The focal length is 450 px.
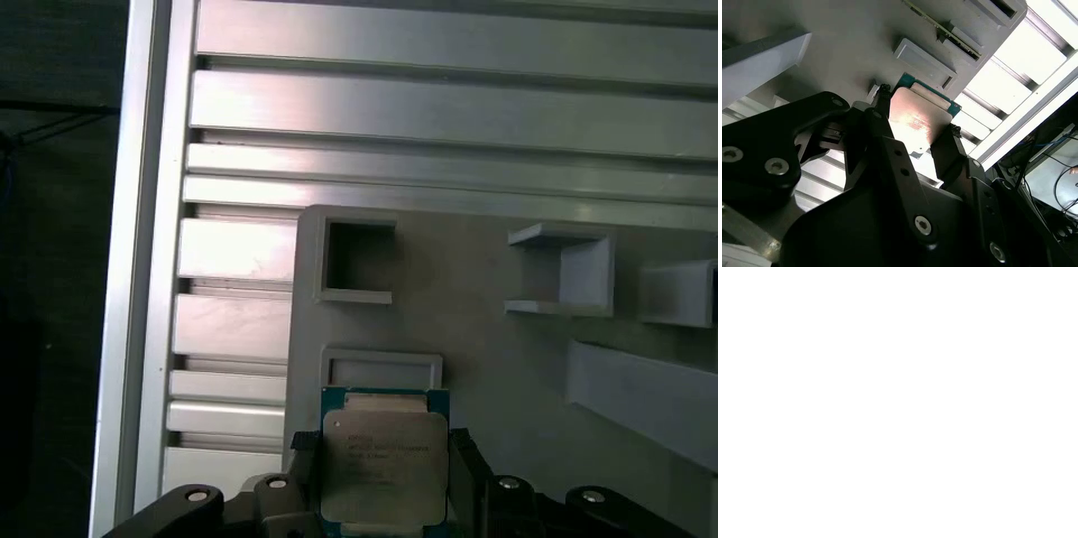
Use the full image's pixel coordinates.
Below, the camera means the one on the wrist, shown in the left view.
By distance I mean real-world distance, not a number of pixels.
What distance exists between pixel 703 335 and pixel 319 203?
21.0 cm

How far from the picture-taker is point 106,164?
1092 millimetres

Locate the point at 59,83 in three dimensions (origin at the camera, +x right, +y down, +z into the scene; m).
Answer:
(-0.749, -0.479, 1.106)

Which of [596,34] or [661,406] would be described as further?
[596,34]

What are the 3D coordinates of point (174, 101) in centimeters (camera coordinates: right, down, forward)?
(-9.7, -9.2, 23.6)

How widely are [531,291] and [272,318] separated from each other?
133mm

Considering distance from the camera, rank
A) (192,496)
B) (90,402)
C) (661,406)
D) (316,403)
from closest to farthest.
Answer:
1. (192,496)
2. (661,406)
3. (316,403)
4. (90,402)

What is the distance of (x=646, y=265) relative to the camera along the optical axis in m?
0.226

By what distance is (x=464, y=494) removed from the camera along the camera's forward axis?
0.127 metres

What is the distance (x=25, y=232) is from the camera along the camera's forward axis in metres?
1.089

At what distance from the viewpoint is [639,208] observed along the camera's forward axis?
0.234 meters

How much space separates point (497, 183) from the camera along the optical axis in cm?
23.5

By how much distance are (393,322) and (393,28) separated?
15.7 centimetres

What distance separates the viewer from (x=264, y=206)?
23.5 centimetres

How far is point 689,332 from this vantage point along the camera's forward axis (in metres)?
0.226

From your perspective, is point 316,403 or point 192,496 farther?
point 316,403

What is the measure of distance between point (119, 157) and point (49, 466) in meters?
1.155

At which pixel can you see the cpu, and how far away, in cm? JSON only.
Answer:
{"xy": [383, 464], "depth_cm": 14.9}
